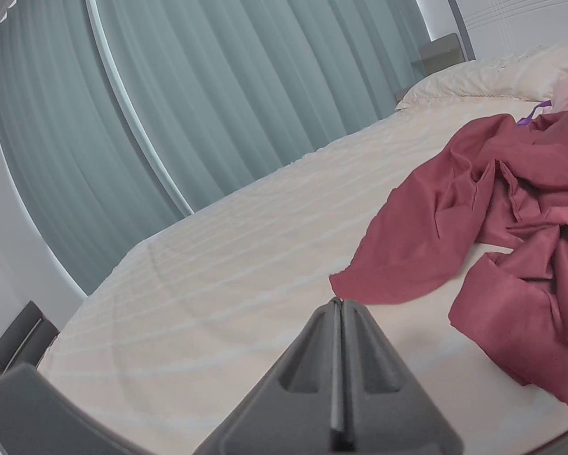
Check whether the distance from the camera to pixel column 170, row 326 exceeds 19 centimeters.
yep
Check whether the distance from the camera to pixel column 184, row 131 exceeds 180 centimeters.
nope
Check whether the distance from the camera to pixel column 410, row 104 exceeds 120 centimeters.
nope
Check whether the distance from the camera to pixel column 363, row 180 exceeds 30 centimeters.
yep
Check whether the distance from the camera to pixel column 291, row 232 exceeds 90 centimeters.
nope
